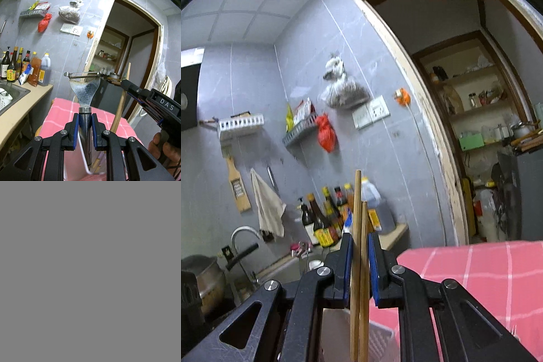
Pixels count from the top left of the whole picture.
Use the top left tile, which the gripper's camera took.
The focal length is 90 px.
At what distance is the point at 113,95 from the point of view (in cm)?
118.2

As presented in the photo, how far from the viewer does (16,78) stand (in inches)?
17.99

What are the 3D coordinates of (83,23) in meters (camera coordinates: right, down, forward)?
(-0.047, -0.557, 0.542)

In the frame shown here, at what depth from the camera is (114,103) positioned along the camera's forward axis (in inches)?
48.60

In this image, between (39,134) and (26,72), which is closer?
(39,134)

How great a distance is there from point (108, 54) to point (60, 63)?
1.607 m

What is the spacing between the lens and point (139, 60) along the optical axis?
4.178 feet

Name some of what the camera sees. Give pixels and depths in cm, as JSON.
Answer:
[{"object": "chopsticks", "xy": [121, 100], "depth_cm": 14.9}, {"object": "dark cabinet", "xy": [109, 94], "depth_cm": 116.8}, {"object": "beige counter", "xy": [14, 111], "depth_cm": 24.2}, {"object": "metal peeler", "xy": [85, 89], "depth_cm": 13.7}, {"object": "pink checked cloth", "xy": [61, 114], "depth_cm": 35.2}]

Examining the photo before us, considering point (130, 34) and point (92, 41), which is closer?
point (92, 41)

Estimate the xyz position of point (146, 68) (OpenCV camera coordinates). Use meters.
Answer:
(0.859, -0.344, 1.077)

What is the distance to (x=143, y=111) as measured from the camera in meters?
0.863

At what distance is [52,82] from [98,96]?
2.625 ft

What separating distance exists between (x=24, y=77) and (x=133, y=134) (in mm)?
824

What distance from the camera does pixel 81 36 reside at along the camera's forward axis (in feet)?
1.914

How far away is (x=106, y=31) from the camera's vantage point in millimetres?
1729

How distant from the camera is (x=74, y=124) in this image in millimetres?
90

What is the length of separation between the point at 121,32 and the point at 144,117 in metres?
1.924
